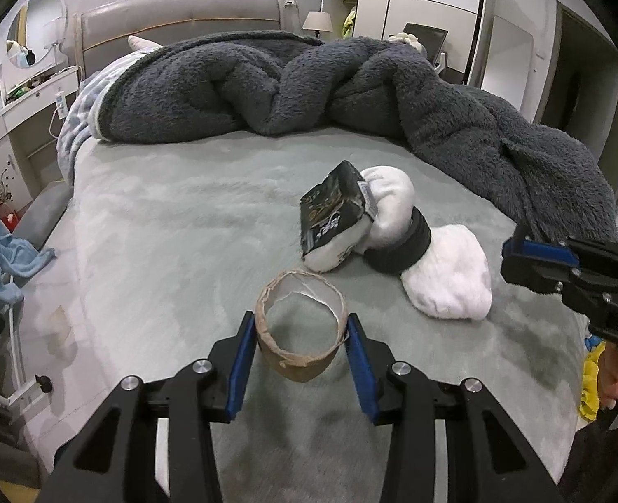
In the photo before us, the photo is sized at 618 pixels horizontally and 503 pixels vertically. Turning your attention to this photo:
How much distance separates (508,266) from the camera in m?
0.11

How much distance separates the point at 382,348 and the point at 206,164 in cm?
25.8

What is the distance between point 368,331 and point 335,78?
13.01 inches

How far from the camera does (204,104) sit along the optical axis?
0.27 m

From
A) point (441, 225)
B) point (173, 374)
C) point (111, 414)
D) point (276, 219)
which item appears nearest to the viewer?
point (111, 414)

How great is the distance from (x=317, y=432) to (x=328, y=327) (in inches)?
2.36

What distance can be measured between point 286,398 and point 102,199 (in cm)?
27.8

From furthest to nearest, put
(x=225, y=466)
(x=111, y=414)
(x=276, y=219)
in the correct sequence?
(x=276, y=219) > (x=225, y=466) > (x=111, y=414)

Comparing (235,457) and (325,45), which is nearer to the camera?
(235,457)

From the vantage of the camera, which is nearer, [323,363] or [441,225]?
[323,363]

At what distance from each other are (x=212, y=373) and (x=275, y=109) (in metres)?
0.34

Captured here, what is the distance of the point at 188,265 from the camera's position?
162 millimetres

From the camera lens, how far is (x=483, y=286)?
133mm

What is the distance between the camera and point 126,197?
21.2 centimetres

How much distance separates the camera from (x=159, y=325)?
0.13m

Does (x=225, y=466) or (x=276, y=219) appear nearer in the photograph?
(x=225, y=466)

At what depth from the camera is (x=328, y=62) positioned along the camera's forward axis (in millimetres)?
279

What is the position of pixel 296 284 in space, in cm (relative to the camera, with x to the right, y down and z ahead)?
(-0.6, 1.7, 13.6)

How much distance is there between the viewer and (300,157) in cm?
28.3

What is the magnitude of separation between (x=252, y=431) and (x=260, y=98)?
35.5cm

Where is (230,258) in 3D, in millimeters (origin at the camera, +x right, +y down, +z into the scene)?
(-54, 4, 169)

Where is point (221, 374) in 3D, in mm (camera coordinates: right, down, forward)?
(-29, 41, 74)

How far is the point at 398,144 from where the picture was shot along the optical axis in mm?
359
